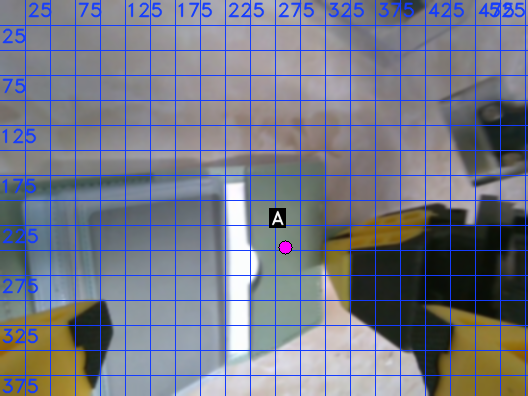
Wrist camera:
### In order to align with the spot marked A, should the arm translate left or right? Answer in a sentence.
To line up with the spot marked A, the gripper must shift right.

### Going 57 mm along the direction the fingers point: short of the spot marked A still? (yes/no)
Yes.

